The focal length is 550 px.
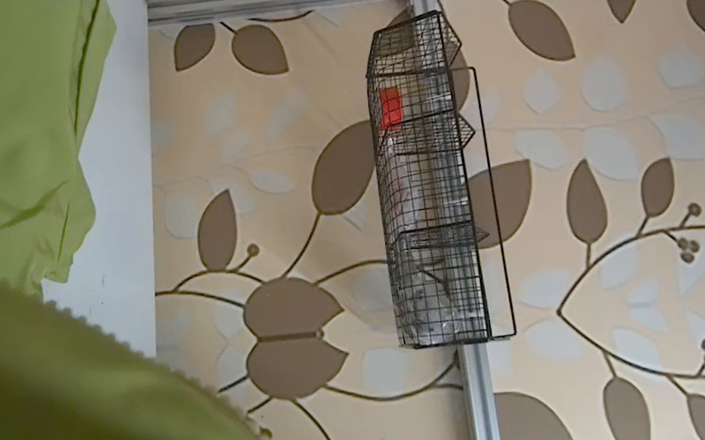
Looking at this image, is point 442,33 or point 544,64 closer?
point 442,33

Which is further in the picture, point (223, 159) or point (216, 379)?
point (223, 159)

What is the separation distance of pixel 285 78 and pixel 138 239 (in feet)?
1.091

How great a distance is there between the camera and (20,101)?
29.0 cm

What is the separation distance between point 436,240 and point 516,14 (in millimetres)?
370

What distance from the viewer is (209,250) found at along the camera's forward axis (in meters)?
0.778

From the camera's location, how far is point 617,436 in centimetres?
75.9

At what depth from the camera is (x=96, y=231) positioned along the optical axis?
514 mm

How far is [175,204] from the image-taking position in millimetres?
786

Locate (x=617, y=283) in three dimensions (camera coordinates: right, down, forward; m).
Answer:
(0.351, 0.079, 0.797)

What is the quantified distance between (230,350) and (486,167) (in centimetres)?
43.6

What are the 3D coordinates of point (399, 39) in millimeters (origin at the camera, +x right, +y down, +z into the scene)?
(65, -251, 828)

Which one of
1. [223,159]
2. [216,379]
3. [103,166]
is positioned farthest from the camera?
[223,159]

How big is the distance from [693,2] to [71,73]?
0.915 m

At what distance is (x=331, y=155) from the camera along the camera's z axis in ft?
2.671

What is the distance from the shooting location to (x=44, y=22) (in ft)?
0.939

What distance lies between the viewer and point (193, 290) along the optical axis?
0.766 meters

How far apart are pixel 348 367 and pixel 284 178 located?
26.7 cm

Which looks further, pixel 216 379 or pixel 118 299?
pixel 216 379

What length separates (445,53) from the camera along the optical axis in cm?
80.6

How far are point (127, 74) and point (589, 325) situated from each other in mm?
674

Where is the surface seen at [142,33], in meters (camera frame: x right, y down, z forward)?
(-0.294, -0.243, 0.731)

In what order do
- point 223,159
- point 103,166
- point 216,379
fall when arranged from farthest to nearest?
point 223,159 → point 216,379 → point 103,166
